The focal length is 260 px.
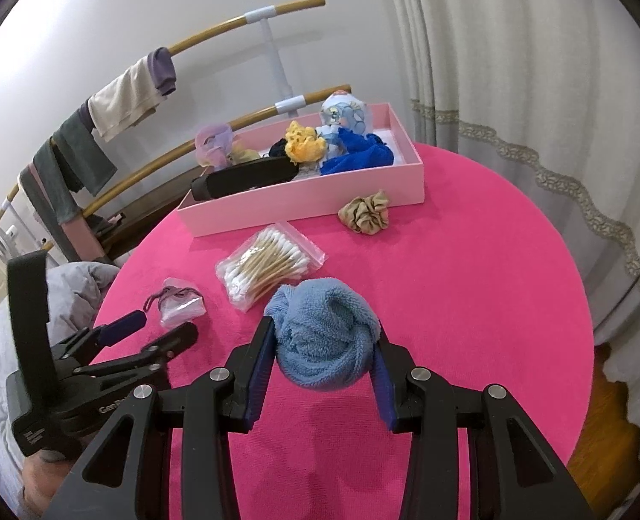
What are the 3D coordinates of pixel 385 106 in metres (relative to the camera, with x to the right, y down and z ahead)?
(0.112, -0.260, 0.386)

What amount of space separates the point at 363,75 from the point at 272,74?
53.2 cm

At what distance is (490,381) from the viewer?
13.2 cm

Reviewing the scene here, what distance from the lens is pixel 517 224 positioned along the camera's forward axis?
20.8cm

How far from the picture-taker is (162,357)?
141mm

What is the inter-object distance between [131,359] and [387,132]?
0.46m

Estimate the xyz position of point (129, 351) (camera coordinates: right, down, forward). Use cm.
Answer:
(-20.1, 9.7, 21.4)

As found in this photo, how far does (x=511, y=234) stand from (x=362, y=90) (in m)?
1.51

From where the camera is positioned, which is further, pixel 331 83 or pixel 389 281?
pixel 331 83

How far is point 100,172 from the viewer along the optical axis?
2.956 ft

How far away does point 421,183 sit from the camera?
24.0 cm

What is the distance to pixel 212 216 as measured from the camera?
0.952ft

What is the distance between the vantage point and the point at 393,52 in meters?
1.18

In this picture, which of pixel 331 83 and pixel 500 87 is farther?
pixel 331 83

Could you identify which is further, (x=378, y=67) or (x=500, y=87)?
(x=378, y=67)

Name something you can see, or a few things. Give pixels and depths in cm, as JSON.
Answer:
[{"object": "beige scrunchie", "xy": [364, 212], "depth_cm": 23.2}, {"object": "pink round table", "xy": [471, 303], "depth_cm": 17.3}]

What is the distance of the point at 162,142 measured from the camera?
3.988ft

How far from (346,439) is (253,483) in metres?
0.07
